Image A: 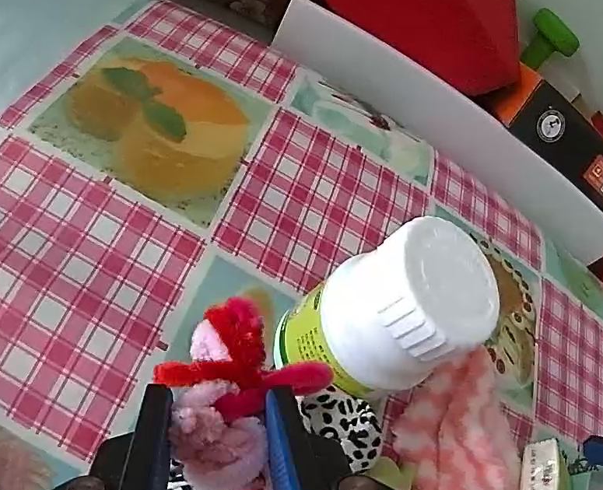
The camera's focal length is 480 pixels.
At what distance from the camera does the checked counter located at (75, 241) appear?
Around 21.0 cm.
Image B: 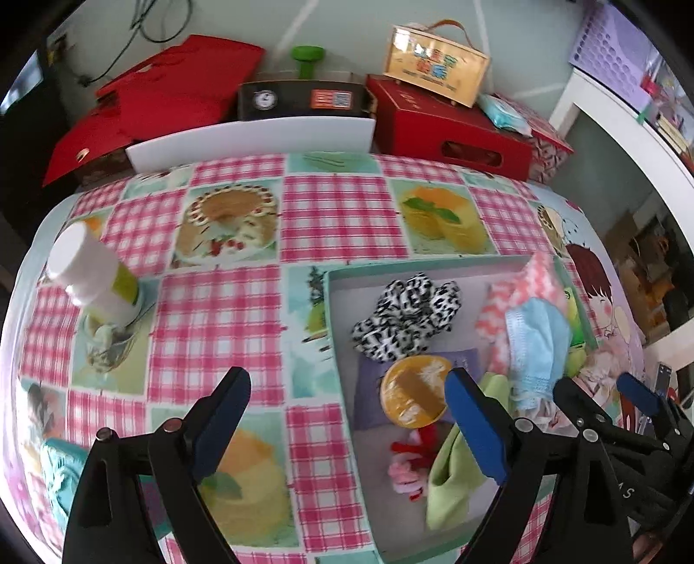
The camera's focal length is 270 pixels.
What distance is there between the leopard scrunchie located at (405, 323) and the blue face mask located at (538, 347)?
Around 10.8 cm.
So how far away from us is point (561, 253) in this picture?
Around 30.0 cm.
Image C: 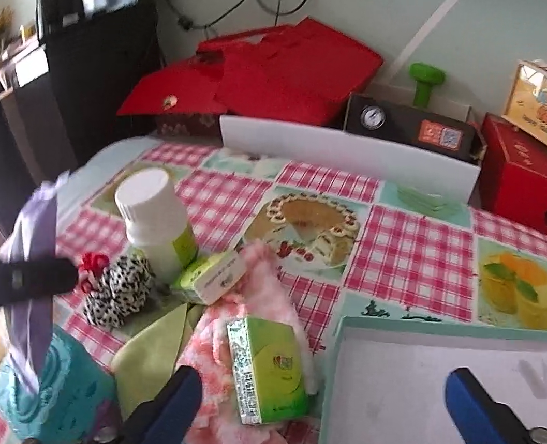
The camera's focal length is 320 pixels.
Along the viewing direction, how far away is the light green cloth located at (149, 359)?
Around 20.9 cm.
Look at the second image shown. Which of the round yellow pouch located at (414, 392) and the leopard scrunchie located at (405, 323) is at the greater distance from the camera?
The leopard scrunchie.
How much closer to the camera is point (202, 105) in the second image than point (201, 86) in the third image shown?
31.8 cm.
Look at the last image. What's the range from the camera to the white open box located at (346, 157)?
Around 44.3 cm.
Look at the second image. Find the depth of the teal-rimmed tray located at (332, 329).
Around 21.0 cm.
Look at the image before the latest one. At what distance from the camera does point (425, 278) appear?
Around 20.1 cm.
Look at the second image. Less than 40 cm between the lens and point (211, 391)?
Yes.
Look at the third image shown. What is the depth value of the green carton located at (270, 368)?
Around 16.7 cm.
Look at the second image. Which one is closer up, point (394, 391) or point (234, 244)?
Point (394, 391).
